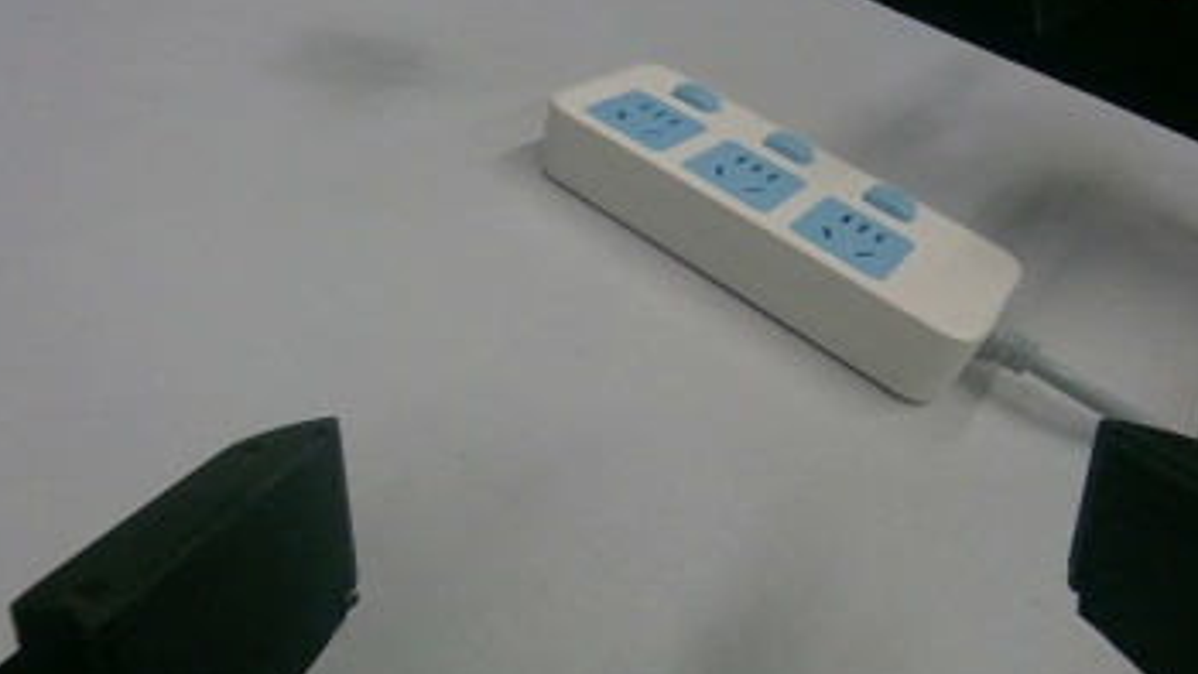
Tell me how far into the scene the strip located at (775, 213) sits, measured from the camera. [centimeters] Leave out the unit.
23.9
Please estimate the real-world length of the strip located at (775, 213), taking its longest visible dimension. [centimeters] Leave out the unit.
16.5
